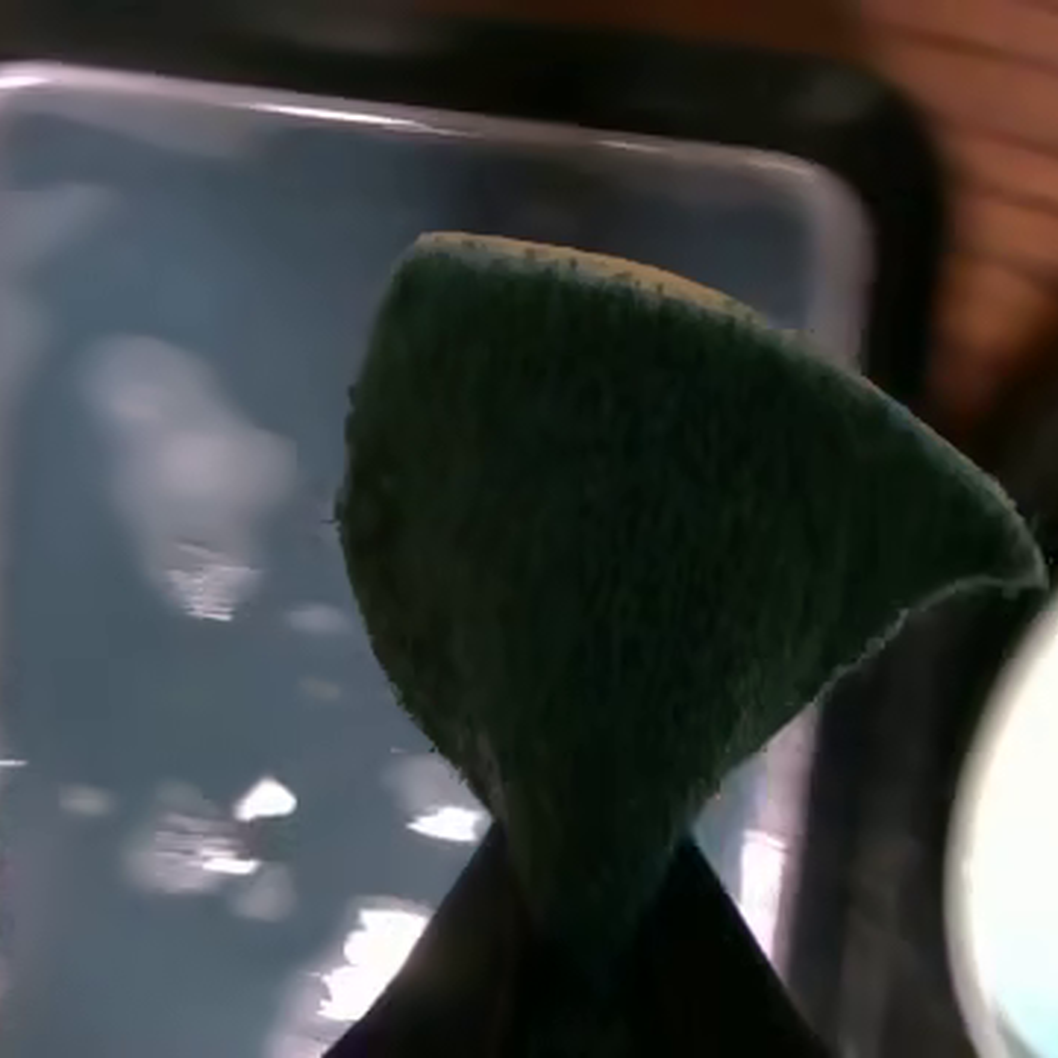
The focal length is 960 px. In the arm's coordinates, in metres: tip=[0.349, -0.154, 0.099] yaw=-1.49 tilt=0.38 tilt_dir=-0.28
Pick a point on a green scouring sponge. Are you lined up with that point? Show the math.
Green scouring sponge: pixel (653, 515)
Spot straight below the gripper: (578, 868)
Error right in the image ≈ 0.006 m
Error up in the image ≈ 0.036 m
Image right, in the arm's axes = (cos(yaw), sin(yaw)) = (cos(-1.49), sin(-1.49)) = (0.081, -0.997)
Image up, in the arm's axes = (-sin(yaw), cos(yaw)) = (0.997, 0.081)
Move = error right × image right + error up × image up = 0.006 × (0.081, -0.997) + 0.036 × (0.997, 0.081) = (0.036, -0.003) m
Target = tip + move = (0.349, -0.154) + (0.036, -0.003) = (0.385, -0.157) m
Distance to move = √(0.036² + (-0.003)²) = 0.036 m
Lined up (within 0.02 m)? 0.036 ≥ 0.02, so no
